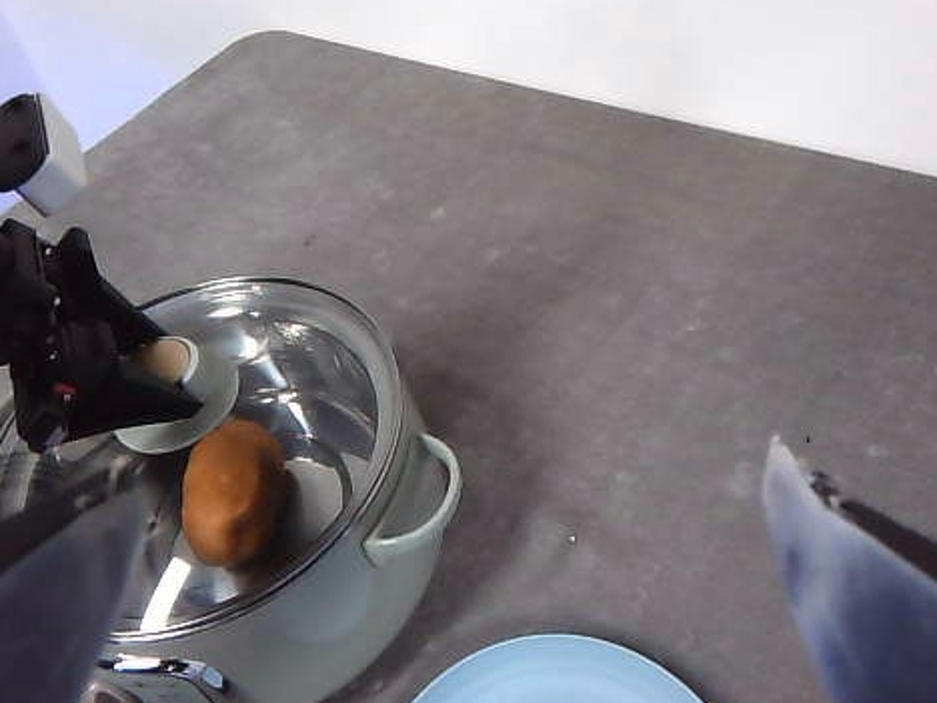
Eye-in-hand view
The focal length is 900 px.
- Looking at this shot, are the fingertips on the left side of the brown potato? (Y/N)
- N
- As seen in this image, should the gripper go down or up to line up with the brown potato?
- down
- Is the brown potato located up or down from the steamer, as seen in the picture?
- up
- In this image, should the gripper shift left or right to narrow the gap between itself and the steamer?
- left
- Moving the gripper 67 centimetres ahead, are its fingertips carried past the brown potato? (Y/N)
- Y
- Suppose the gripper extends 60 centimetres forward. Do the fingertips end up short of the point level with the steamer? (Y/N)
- N
